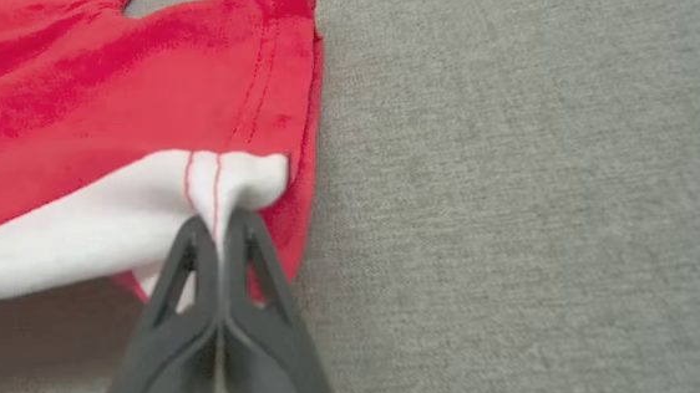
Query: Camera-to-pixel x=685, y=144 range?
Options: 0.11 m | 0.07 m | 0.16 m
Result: 0.16 m
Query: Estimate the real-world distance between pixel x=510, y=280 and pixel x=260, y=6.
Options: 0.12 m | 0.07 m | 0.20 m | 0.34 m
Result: 0.12 m
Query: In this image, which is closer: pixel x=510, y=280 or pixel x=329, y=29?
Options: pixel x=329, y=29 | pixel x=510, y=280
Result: pixel x=510, y=280
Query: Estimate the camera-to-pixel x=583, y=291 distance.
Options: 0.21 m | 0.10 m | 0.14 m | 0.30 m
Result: 0.14 m
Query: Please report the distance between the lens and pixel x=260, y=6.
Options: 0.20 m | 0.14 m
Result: 0.20 m
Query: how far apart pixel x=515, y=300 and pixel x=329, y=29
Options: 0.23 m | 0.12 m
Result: 0.12 m
